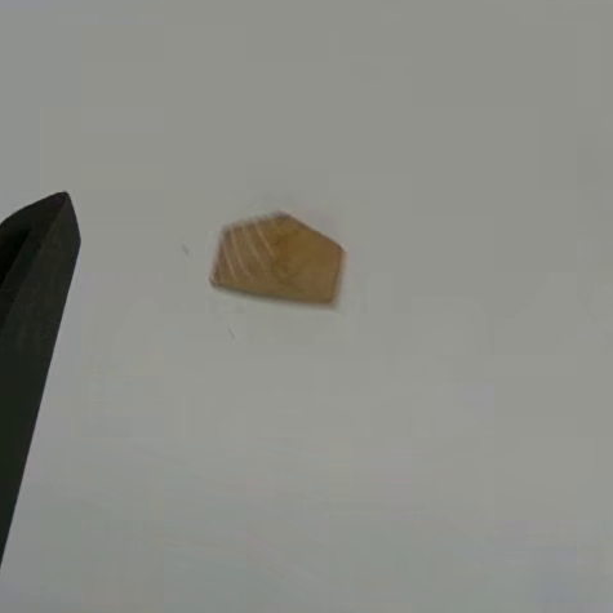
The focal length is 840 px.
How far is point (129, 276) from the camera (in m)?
0.32
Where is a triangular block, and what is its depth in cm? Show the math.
Location: (278, 258)
Edge pixels: (218, 245), (344, 269)
Apparent size = √((344 − 218)² + (269 − 245)²) = 128 px
Physical size ≈ 4.9 cm
Depth = focal length × physical size ÷ apparent size = 840 × 4.9 ÷ 128 = 32.2 cm
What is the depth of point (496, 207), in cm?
33.7
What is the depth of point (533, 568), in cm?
28.9
